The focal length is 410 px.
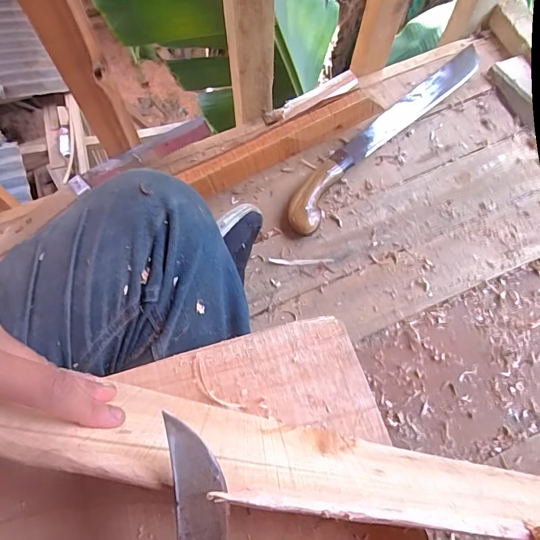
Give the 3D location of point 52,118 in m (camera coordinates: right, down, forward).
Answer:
(-0.893, -0.620, 1.664)

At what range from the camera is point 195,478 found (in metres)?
0.180

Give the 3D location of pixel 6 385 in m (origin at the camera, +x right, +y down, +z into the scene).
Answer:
(-0.118, 0.052, 0.181)

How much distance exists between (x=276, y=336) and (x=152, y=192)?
157mm

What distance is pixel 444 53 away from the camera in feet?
2.177

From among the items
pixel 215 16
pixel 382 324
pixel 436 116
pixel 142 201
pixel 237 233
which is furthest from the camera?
pixel 215 16

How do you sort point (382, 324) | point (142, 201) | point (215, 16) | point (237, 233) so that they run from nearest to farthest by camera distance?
point (142, 201), point (237, 233), point (382, 324), point (215, 16)

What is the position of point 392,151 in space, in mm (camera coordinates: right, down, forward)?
(185, -179, 610)

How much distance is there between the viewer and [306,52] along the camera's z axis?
3.693 feet

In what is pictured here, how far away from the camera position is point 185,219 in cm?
33.9

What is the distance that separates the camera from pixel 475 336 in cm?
52.5

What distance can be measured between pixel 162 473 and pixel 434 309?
442 mm

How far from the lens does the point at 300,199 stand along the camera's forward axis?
0.561 meters

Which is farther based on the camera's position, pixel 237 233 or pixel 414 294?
pixel 414 294

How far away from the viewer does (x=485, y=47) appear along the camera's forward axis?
0.679m

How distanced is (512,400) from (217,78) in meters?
0.926

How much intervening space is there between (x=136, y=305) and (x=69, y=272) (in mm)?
58

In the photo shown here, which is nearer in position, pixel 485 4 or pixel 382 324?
pixel 382 324

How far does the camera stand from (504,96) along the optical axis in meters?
0.636

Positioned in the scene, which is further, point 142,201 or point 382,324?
point 382,324

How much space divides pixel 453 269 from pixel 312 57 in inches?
33.52

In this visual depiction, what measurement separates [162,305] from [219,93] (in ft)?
2.944

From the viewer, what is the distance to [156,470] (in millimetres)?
187
